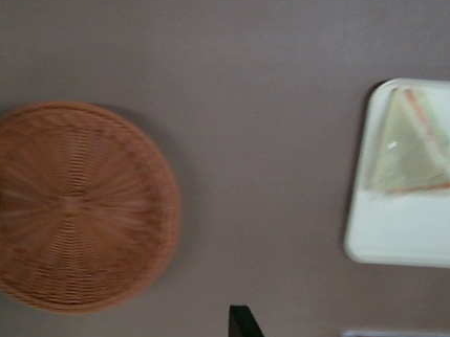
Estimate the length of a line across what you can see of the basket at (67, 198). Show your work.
True size ~ 28.5 cm
Opposite edges: (68, 103), (68, 312)
Size in the image = 312 - 103 = 209 px
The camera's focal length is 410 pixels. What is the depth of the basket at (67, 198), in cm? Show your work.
Depth = focal length * true size / size in the image = 410 * 28.5 / 209 = 55.9 cm
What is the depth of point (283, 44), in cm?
54.5
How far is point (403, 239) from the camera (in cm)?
59.1
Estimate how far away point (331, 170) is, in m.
0.574
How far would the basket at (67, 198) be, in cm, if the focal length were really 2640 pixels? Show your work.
Depth = focal length * true size / size in the image = 2640 * 28.5 / 209 = 360.0 cm
